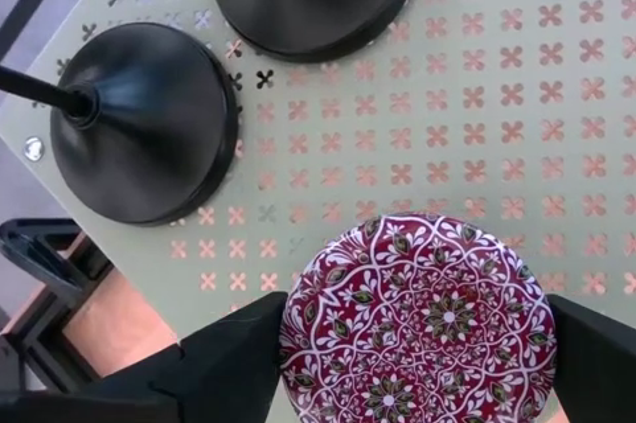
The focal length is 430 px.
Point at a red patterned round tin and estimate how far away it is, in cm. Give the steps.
Location: (417, 340)
Edges: (279, 342), (556, 342)
Apparent span = 556 - 279 = 277 px
Actual span ~ 6.0 cm
Depth = focal length * actual span / apparent span = 430 * 6.0 / 277 = 9.3 cm
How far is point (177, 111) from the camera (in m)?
0.13
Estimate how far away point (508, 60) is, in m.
0.13
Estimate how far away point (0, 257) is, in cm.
132.8
